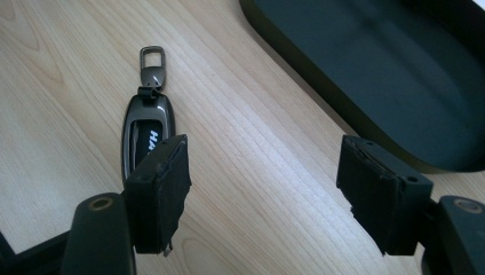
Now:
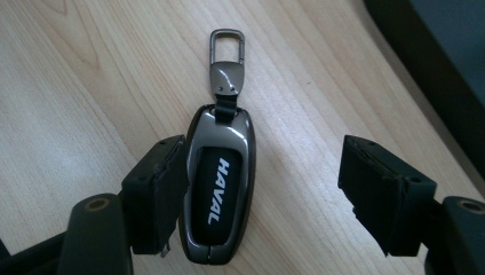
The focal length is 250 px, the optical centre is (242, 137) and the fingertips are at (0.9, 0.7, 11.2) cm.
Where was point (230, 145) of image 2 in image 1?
[153, 118]
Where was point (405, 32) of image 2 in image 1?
[271, 33]
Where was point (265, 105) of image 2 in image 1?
[184, 94]
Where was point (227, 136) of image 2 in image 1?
[151, 112]
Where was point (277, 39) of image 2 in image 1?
[188, 49]
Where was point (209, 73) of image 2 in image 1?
[140, 75]
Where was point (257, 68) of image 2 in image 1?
[175, 69]
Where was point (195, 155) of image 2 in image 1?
[129, 127]
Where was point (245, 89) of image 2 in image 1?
[168, 85]
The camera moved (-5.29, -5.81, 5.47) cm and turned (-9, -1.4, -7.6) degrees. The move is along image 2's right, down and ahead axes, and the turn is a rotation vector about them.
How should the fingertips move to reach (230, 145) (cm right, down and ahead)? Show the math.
Match in image 1: (153, 118)
Lens distortion: small
Without the rotation = (153, 118) rotated by (9, 1.4, 7.6) degrees = (163, 67)
Shift in y = 67 - 145 = -78 px
Pixels from centre = 67 - 137 = -70 px
Depth = (focal length * move down - pixels from centre * move ahead) / shift = (250 * (-5.81) - (-70) * 5.47) / (-78) = (-1452.5 - (-382.9)) / (-78) = -1069.6 / (-78) = 13.7 cm
Right of the camera = (x - centre x) * depth / focal length = (230 - 242) * 13.7 / 250 = -0.7 cm
Down from the camera = (y - centre y) * depth / focal length = (145 - 137) * 13.7 / 250 = 0.4 cm
From the fingertips = (right, down, depth) - fingertips = (-0.7, 0.4, 13.7) - (0.9, 0.7, 11.2) = (-1.6, -0.3, 2.5) cm
Between the fingers? no
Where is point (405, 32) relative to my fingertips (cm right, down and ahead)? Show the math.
Match in image 1: (271, 33)
Lens distortion: small
Without the rotation = (271, 33) rotated by (9, 1.4, 7.6) degrees = (297, -11)
Shift in x = 297 - 405 = -108 px
Pixels from centre = 297 - 242 = 55 px
Depth = (focal length * move right - pixels from centre * move ahead) / shift = (250 * (-5.29) - 55 * 5.47) / (-108) = (-1322.5 - 300.85) / (-108) = -1623.35 / (-108) = 15.0 cm
Right of the camera ≈ 9.9 cm
Down from the camera ≈ -6.4 cm
From the fingertips = (right, down, depth) - fingertips = (9.9, -6.4, 15.0) - (0.9, 0.7, 11.2) = (9.0, -7.1, 3.8) cm
Between the fingers? no
